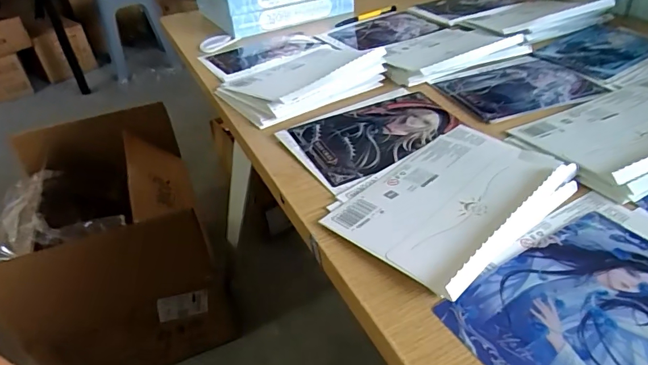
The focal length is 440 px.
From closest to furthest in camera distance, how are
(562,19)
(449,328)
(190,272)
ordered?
1. (449,328)
2. (562,19)
3. (190,272)

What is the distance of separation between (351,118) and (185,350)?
827 millimetres

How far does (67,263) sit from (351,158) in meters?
0.695

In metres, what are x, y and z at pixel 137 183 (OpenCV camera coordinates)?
(-0.509, 0.002, 1.195)

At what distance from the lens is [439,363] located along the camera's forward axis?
0.854ft

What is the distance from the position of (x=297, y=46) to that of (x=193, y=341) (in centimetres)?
74.7

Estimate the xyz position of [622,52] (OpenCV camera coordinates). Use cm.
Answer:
(42.0, -18.3, 61.5)

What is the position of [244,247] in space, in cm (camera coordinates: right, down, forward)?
(-22.5, 18.3, 123.9)

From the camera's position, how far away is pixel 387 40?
695mm

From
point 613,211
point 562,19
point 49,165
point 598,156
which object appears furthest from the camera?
point 49,165

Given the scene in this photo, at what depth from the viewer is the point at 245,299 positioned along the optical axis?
3.809 ft

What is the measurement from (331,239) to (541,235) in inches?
6.40

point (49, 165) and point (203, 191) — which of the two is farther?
point (203, 191)

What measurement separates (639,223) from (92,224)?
82.3 centimetres

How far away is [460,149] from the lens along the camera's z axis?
0.427 meters

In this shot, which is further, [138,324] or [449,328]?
[138,324]

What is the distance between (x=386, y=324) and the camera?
283 millimetres

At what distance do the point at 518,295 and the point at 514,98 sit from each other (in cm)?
29.8

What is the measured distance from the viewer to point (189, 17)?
0.831 meters

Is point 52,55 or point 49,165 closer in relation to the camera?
point 49,165

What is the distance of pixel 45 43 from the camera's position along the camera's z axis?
91.79 inches

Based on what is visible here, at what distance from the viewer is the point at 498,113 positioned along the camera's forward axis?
49.2 centimetres

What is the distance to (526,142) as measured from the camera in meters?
0.441
